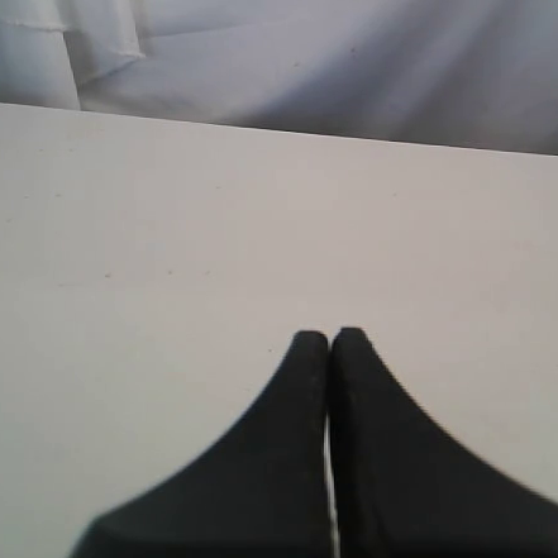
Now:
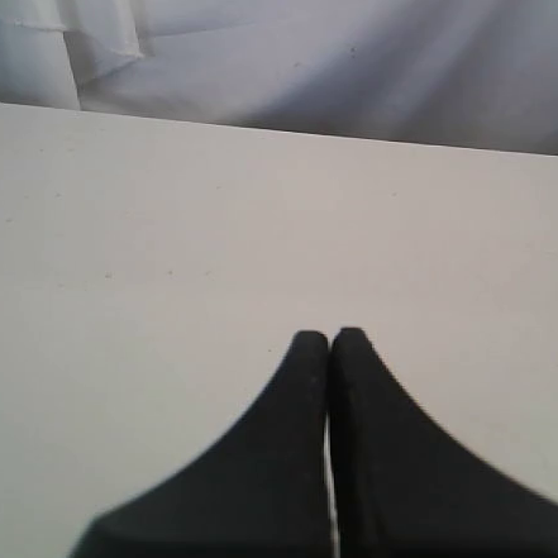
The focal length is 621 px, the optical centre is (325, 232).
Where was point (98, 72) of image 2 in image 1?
[98, 72]
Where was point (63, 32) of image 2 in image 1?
[63, 32]
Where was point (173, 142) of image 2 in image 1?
[173, 142]
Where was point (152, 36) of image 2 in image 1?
[152, 35]
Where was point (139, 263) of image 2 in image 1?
[139, 263]
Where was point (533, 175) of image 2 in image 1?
[533, 175]
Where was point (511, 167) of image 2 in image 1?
[512, 167]
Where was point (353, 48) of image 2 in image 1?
[353, 48]
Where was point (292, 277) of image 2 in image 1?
[292, 277]
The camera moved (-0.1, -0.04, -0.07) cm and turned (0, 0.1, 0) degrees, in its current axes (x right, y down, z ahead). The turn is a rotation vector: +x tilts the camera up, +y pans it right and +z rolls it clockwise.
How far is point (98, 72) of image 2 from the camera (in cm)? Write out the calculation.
In image 1: (98, 72)
Lens distortion: small
Without the rotation = (98, 72) rotated by (0, -0.1, 0) degrees = (97, 72)
Shift in x = 97 - 98 = -1 px, too small to triangulate
Depth ~ 85.6 cm
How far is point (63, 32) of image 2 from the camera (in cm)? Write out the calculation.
In image 1: (63, 32)
Lens distortion: small
Without the rotation = (63, 32) rotated by (0, -0.1, 0) degrees = (62, 32)
Shift in x = 62 - 63 = -1 px, too small to triangulate
Depth ~ 79.7 cm
